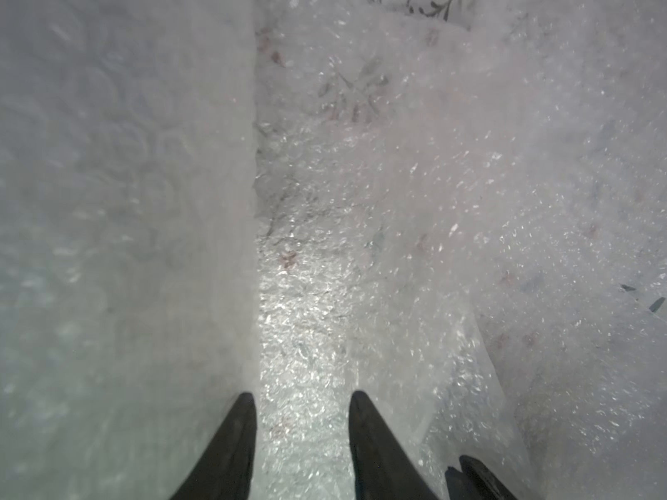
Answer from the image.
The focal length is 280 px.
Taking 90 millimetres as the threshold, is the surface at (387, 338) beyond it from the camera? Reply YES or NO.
YES

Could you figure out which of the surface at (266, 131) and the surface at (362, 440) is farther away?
the surface at (266, 131)

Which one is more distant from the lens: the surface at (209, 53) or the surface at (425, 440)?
the surface at (425, 440)

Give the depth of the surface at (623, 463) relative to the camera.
345 millimetres

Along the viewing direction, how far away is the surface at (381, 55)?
139 millimetres

